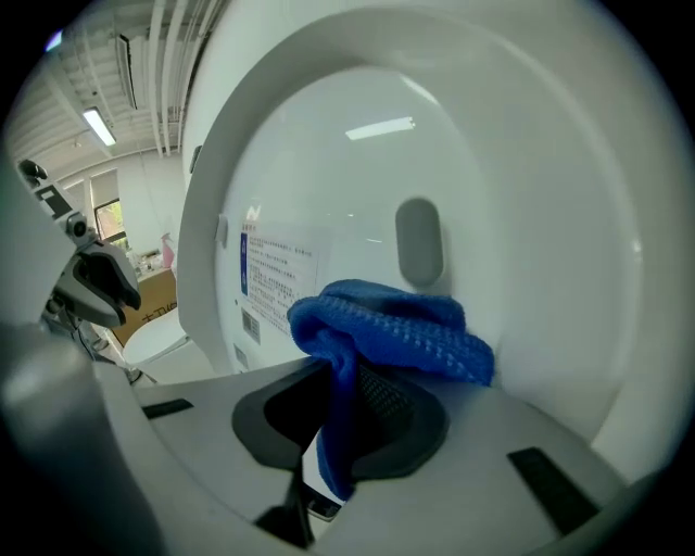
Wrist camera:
Input: Depth of the point at (342,332) from the viewer (centimeters)? Digits only.
Output: 10.0
Input: Find the depth of the point at (264,179). I need it in centimeters. Digits only.
Output: 14.7
Input: What's the depth of the point at (470,186) in this frame (centimeters)? Digits only.
Output: 6.5
Input: What's the length of the vector from the point at (215,250) to the point at (342,332) (centimeters)? Digits only.
Output: 26.8
Input: The point at (327,232) or the point at (228,203): which one is farther away from the camera?
Output: point at (228,203)
Input: Which of the point at (215,250) and the point at (240,184) is at the front, depth-wise?
Output: point at (240,184)
